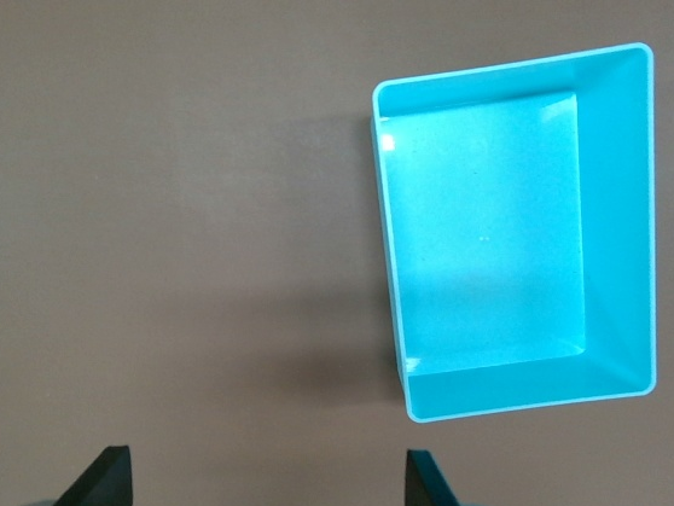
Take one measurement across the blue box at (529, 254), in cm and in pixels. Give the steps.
Real span ≈ 31.7 cm
Edge pixels: (509, 64), (546, 404)
Apparent span = √((546 - 509)² + (404 - 64)²) = 342 px
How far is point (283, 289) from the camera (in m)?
0.538
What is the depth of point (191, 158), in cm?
51.6
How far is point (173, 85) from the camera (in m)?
0.503
